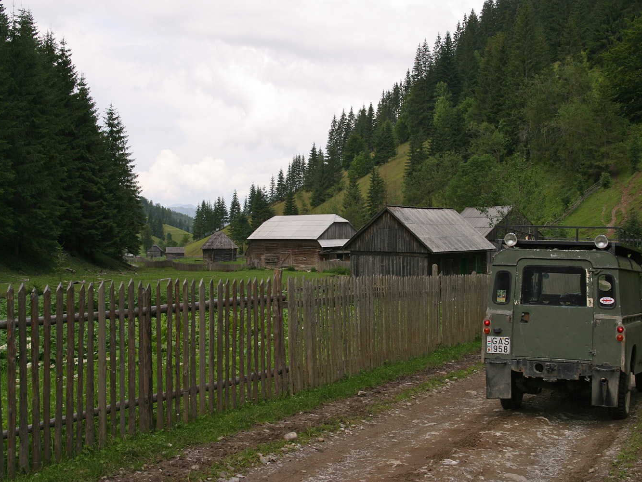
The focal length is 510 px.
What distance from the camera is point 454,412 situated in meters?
7.36

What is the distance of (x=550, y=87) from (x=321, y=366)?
74.3 m

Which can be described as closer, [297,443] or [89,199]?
[297,443]

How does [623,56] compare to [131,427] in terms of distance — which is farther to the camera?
[623,56]

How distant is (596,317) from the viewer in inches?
262

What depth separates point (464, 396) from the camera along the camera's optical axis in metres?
8.30

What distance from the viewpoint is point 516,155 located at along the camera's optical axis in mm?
40172

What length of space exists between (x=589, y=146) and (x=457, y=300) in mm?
54199

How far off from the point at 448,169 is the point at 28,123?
51959 millimetres

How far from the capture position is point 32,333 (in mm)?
4783

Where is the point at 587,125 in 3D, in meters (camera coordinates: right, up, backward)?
(31.48, 13.63, -59.62)

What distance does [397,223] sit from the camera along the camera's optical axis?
93.8 ft

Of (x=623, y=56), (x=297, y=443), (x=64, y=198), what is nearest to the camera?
(x=297, y=443)

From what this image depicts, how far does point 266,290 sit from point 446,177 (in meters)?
65.9

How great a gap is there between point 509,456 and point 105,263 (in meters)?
46.2

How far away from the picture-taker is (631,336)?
22.4 ft

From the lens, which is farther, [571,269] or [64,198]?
[64,198]

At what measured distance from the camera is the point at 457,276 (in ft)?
42.4

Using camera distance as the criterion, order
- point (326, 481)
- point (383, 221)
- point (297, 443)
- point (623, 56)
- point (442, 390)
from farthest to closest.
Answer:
1. point (623, 56)
2. point (383, 221)
3. point (442, 390)
4. point (297, 443)
5. point (326, 481)

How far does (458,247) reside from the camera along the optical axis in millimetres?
27838

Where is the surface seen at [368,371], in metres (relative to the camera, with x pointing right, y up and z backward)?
(0.89, -2.45, -9.48)

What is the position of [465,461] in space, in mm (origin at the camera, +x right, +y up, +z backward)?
(1510, -2299, -5264)

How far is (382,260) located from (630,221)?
849 inches
